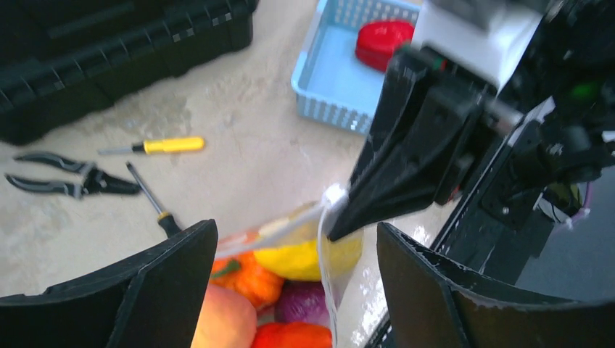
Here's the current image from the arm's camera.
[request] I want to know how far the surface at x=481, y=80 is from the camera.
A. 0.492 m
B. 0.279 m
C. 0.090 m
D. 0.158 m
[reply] D
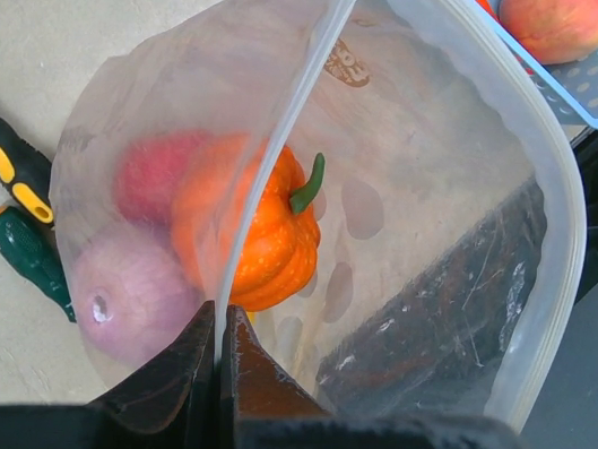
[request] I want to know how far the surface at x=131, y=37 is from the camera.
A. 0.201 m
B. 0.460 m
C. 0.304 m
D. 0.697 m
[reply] C
